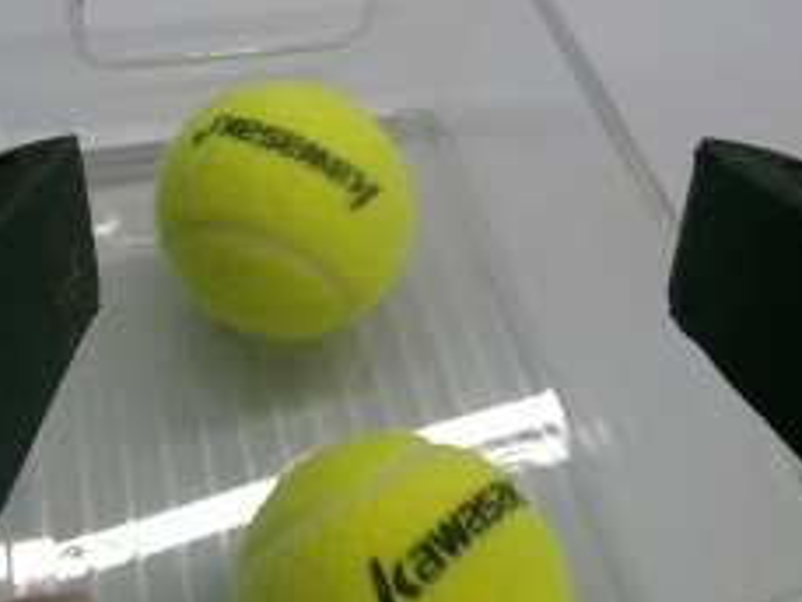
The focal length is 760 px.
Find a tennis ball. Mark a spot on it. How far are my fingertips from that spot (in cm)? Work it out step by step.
Where the fingertips would meet: at (369, 215), depth ≈ 10.8 cm
Tennis ball: at (281, 187), depth ≈ 16.7 cm
Ahead = object depth - fingertip depth = 16.7 - 10.8 = 5.9 cm
Right of the fingertips ≈ -1.7 cm
Down from the fingertips ≈ -0.9 cm
Distance = sqrt(ahead^2 + right^2 + down^2) = sqrt(5.9^2 + (-1.7)^2 + (-0.9)^2) = 6.2 cm
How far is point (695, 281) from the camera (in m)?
0.10
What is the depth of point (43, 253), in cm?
8.7
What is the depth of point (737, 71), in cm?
31.4
